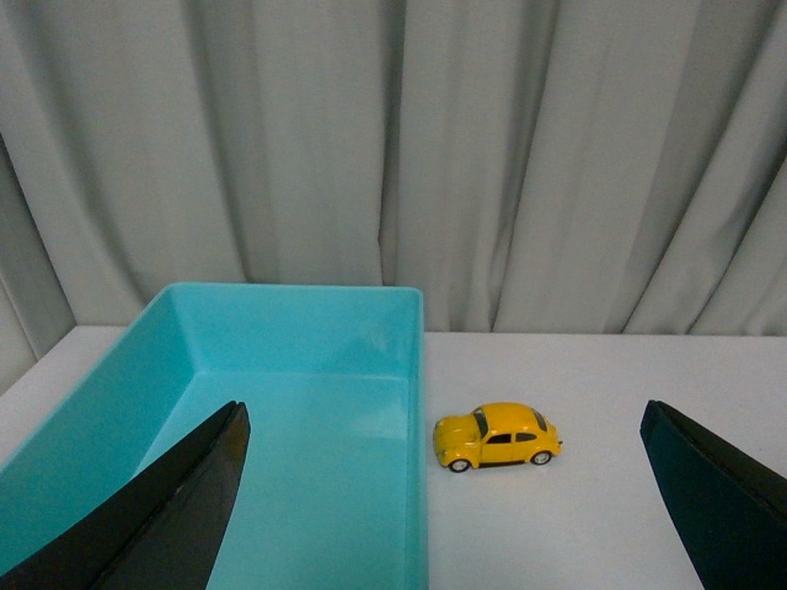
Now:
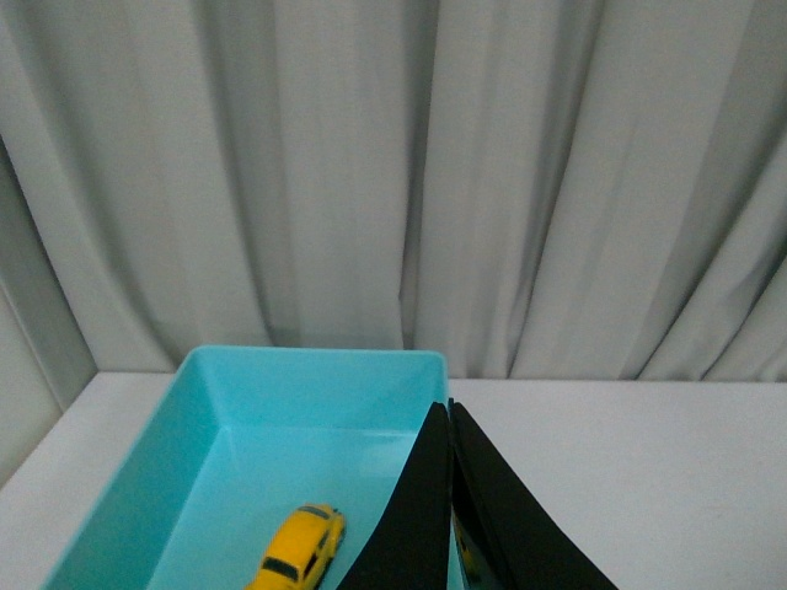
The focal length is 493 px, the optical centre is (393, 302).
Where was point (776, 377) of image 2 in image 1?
[762, 331]
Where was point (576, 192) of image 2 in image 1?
[551, 123]
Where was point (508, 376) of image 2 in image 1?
[491, 329]
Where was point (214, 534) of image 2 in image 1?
hidden
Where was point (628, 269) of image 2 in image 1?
[608, 208]
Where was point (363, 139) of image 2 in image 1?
[337, 66]
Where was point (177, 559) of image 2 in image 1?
hidden
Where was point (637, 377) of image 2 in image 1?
[622, 331]
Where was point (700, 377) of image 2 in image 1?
[686, 331]
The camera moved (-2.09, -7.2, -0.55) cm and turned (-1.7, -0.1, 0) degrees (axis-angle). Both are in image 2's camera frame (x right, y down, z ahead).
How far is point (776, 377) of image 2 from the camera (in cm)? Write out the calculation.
In image 1: (762, 331)
Lens distortion: small
Without the rotation = (762, 331) rotated by (1.7, 0.1, 0) degrees = (763, 316)
Parallax in y = 316 − 377 = -61 px
Pixels from centre = 316 − 302 = 14 px
Depth = (focal length × move down − pixels from centre × move ahead) / parallax = (493 × (-7.2) − 14 × (-0.55)) / (-61) = (-3549.6 − (-7.7)) / (-61) = -3541.9 / (-61) = 58.1 cm
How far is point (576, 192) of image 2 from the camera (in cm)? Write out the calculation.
In image 1: (551, 123)
Lens distortion: small
Without the rotation = (551, 123) rotated by (1.7, 0.1, 0) degrees = (554, 106)
Parallax in y = 106 − 192 = -86 px
Pixels from centre = 106 − 302 = -196 px
Depth = (focal length × move down − pixels from centre × move ahead) / parallax = (493 × (-7.2) − (-196) × (-0.55)) / (-86) = (-3549.6 − 107.8) / (-86) = -3657.4 / (-86) = 42.5 cm
